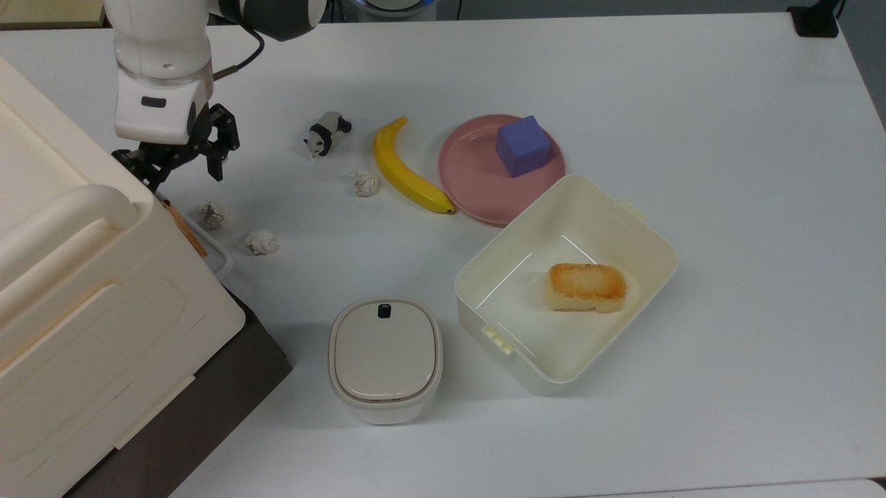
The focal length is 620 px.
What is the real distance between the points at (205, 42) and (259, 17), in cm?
5.7
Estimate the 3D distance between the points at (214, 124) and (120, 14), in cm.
20.7
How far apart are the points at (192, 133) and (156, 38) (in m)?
0.133
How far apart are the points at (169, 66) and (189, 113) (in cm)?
4.5
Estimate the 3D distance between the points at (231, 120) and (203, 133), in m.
0.063
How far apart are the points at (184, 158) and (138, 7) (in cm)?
22.7
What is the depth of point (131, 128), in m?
0.569
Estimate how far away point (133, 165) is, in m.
0.657
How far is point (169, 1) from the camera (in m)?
0.518
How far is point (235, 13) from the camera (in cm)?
60.2
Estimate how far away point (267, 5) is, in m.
0.580
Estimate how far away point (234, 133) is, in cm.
75.0
